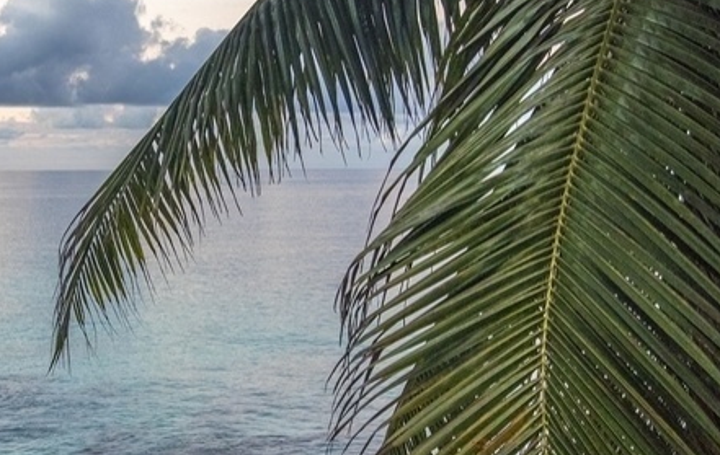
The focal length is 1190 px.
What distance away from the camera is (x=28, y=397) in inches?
1099

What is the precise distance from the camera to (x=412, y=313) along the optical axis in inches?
80.4

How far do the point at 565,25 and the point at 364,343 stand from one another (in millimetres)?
695

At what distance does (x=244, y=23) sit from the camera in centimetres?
403

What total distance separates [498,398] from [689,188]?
1.82 feet

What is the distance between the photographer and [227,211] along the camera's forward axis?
14.4 ft

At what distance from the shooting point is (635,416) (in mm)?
1949

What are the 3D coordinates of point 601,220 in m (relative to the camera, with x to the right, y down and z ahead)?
(0.37, -0.01, 1.93)

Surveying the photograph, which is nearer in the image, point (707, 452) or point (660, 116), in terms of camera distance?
point (660, 116)

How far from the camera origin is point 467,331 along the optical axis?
197 cm

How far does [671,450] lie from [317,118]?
7.11 feet

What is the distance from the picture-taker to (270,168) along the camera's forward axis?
4.17m

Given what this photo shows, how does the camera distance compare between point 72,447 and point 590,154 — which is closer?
point 590,154

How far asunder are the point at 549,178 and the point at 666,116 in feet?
0.79

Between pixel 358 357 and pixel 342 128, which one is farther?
pixel 342 128

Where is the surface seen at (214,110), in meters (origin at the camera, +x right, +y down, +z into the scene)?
(-0.49, -0.39, 3.96)

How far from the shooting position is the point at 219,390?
29.2 m

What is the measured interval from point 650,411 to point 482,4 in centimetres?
105

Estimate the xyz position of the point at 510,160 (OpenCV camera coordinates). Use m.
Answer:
(0.25, -0.11, 2.07)

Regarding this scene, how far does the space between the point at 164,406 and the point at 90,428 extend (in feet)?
10.1

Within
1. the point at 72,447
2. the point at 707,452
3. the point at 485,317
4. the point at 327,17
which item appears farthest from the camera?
the point at 72,447

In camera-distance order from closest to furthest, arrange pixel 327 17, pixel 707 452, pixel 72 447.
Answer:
1. pixel 707 452
2. pixel 327 17
3. pixel 72 447

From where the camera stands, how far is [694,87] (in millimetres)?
2063
